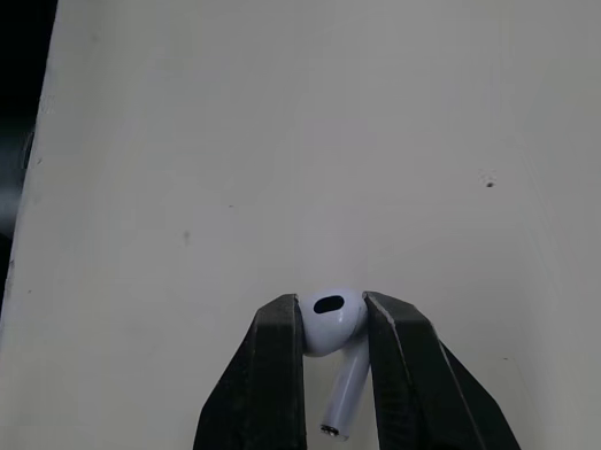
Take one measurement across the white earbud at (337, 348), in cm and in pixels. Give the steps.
Real size ≈ 3.1 cm
Edges: (330, 289), (349, 431)
Apparent size = √((349 − 330)² + (431 − 289)²) = 143 px
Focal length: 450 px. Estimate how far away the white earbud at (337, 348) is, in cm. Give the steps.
Depth = focal length × real size / apparent size = 450 × 3.1 / 143 = 9.8 cm
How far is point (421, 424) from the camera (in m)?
0.062
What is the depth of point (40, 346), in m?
0.132
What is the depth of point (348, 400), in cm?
9.7
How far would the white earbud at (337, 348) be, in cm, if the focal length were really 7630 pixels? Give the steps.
Depth = focal length × real size / apparent size = 7630 × 3.1 / 143 = 165.4 cm
